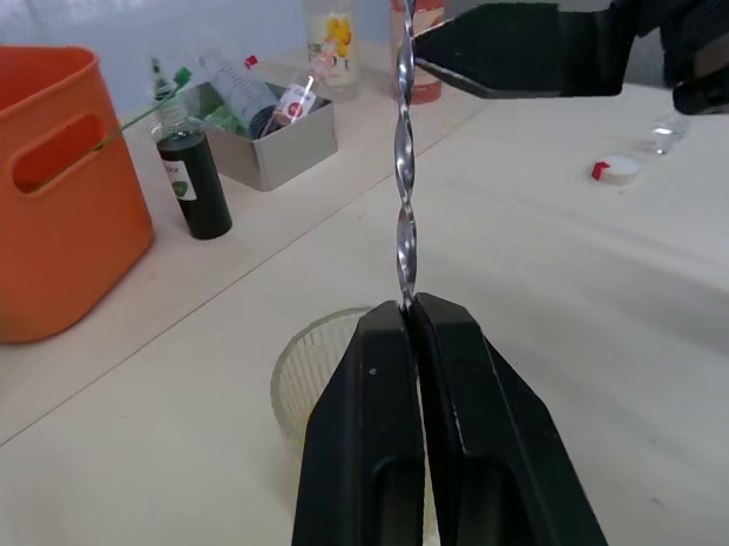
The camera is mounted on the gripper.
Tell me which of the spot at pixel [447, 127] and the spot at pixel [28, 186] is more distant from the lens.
spot at pixel [447, 127]

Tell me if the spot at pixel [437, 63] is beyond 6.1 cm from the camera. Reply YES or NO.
YES

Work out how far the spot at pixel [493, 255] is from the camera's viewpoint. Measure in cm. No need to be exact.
35

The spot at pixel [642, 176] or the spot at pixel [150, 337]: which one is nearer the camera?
spot at pixel [150, 337]

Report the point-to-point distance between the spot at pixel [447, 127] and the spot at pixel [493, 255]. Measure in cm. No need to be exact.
23

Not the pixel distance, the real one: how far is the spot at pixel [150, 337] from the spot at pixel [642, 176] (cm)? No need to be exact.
43

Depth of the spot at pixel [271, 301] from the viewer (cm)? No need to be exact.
34

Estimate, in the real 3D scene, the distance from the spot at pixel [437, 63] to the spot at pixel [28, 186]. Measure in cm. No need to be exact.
27

